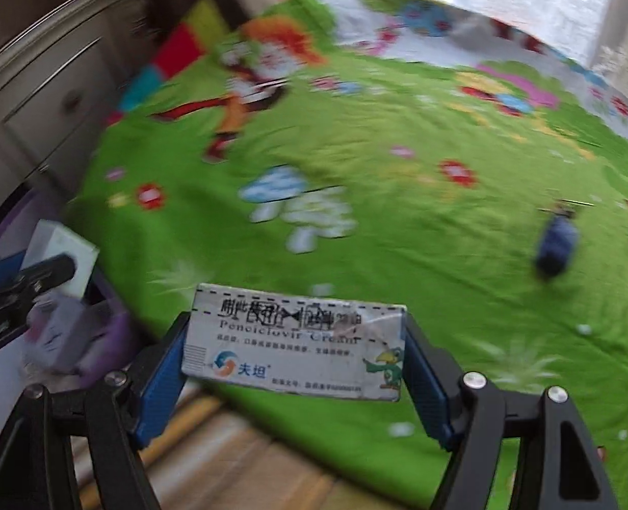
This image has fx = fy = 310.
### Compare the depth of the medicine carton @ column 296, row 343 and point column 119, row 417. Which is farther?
The medicine carton @ column 296, row 343

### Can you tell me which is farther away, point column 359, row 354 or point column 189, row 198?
Point column 189, row 198

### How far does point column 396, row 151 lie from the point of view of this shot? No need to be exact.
28 cm

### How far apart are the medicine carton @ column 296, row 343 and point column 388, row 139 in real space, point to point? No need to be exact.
26 cm

